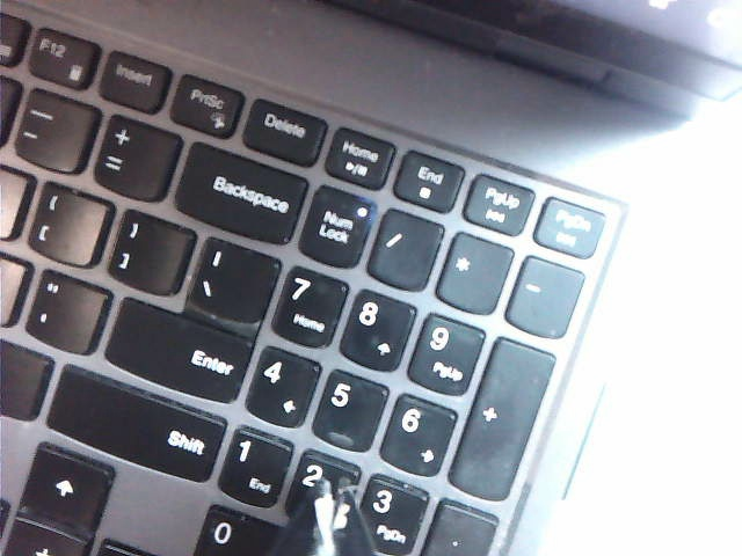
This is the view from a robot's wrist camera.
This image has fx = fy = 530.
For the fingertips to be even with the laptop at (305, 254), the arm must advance 3.8 cm.
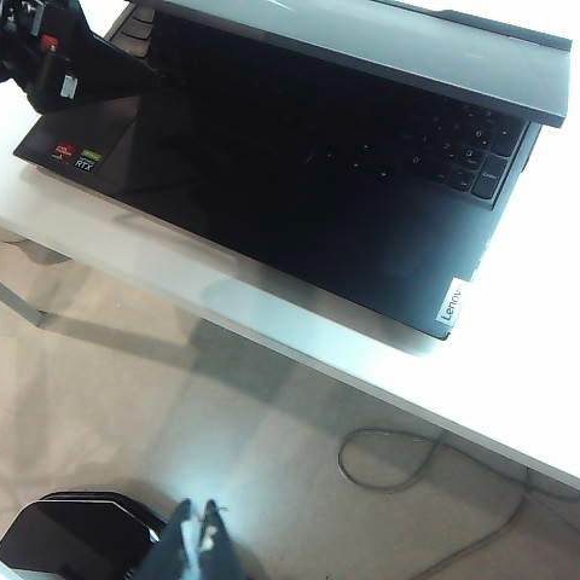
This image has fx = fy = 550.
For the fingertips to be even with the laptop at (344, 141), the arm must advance 33.9 cm.
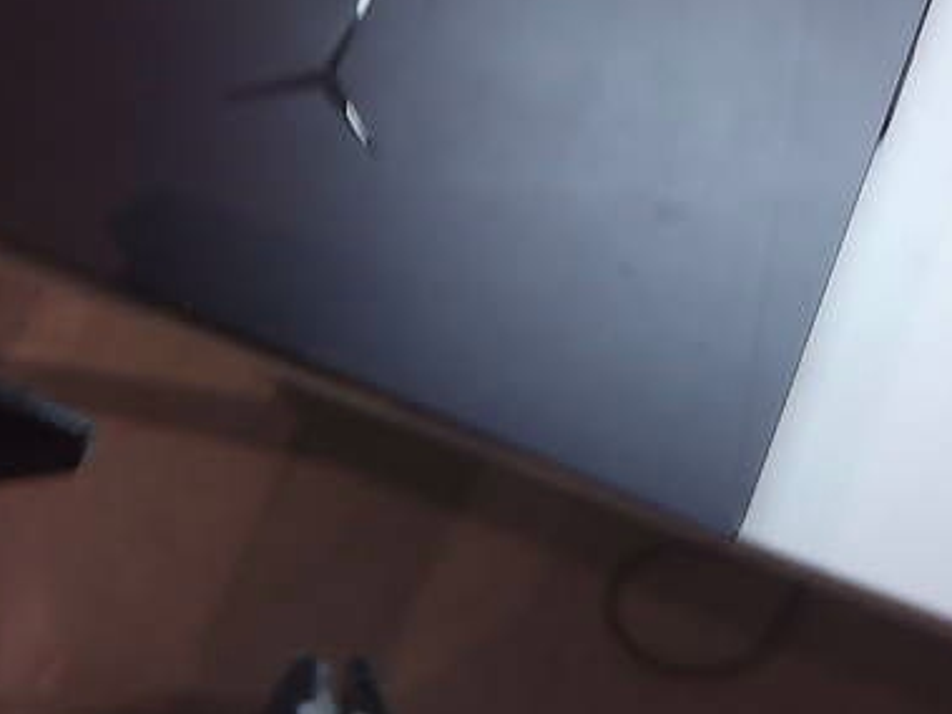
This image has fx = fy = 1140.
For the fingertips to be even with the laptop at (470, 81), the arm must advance 30.0 cm.
